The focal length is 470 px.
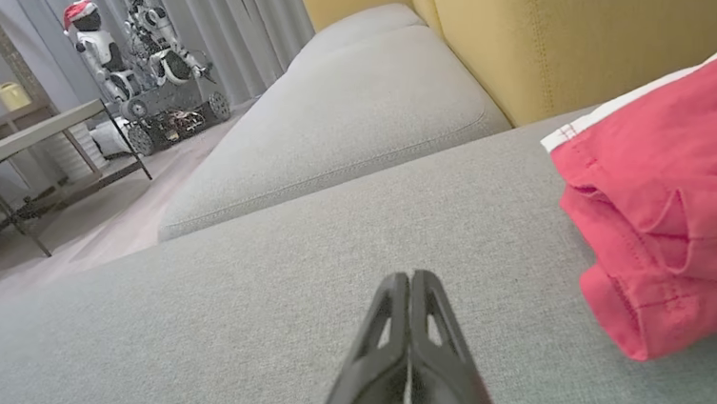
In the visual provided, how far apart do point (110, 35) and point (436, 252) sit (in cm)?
406.1

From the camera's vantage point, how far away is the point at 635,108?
0.731ft

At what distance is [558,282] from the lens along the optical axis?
0.23 m

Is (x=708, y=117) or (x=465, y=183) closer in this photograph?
(x=708, y=117)

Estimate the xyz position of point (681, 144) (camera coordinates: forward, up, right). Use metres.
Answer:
(0.187, 0.025, 0.136)

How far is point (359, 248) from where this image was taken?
327mm

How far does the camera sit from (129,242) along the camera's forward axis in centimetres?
183.9

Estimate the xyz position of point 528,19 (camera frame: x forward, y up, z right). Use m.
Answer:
(0.539, 0.208, 0.195)

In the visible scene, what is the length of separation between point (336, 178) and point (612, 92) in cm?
36.6

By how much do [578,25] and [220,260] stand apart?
0.45 meters

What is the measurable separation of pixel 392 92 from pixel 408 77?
0.09m

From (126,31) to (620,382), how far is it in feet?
13.81

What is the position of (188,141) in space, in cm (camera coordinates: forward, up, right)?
(332.9, 39.8, -113.5)

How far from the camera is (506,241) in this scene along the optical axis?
271 mm

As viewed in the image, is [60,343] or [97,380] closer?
[97,380]

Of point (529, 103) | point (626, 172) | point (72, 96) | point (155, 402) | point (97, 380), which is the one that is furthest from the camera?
point (72, 96)

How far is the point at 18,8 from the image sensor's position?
358.8cm

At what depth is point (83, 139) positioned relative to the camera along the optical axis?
3.42 m

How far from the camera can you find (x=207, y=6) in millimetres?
3711

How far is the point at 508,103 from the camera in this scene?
2.195ft

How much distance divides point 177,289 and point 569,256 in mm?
297

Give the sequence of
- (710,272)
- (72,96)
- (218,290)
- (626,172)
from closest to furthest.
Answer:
(710,272), (626,172), (218,290), (72,96)
